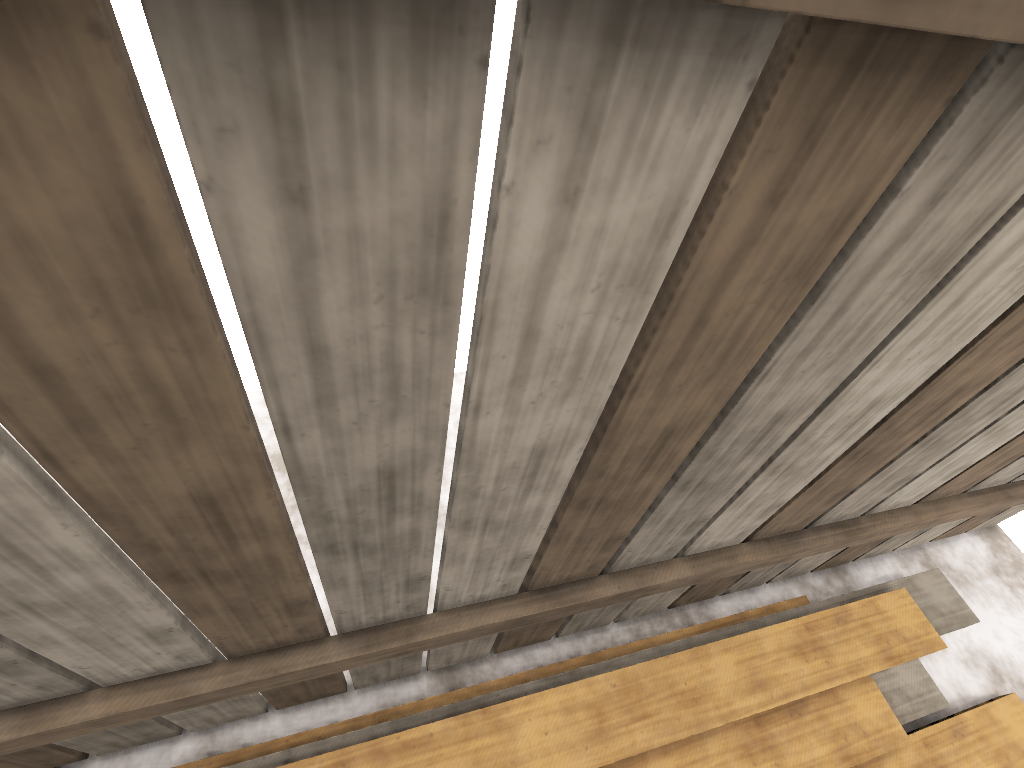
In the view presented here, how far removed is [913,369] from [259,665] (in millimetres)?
1001

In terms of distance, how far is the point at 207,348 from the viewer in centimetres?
34.1

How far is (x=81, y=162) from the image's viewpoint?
0.792ft

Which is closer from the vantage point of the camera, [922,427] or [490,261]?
[490,261]

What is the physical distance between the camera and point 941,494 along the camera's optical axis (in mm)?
1200

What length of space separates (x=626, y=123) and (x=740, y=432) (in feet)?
1.55

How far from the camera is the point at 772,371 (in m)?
0.56

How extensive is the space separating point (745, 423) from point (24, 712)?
103.8cm

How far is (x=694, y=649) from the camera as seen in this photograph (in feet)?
3.85

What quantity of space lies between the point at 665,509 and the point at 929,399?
40.1 centimetres

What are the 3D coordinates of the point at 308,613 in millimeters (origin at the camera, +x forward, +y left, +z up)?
(736, 288, -325)

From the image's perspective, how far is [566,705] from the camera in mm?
1061

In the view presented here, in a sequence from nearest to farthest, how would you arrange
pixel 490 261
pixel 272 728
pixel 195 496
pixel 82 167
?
pixel 82 167 → pixel 490 261 → pixel 195 496 → pixel 272 728

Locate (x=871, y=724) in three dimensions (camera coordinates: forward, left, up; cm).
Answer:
(117.7, -81.4, -77.1)

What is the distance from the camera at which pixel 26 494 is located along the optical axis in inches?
15.77

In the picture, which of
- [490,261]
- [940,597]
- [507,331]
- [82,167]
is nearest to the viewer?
[82,167]

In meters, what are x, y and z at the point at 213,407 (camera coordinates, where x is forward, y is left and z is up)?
(0.383, 0.220, -0.017)

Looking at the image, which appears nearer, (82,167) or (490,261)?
(82,167)

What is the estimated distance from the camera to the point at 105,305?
0.980 feet

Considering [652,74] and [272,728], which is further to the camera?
[272,728]

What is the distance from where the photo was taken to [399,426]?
1.508ft

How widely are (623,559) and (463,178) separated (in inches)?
31.65

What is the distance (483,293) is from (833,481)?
0.83 m
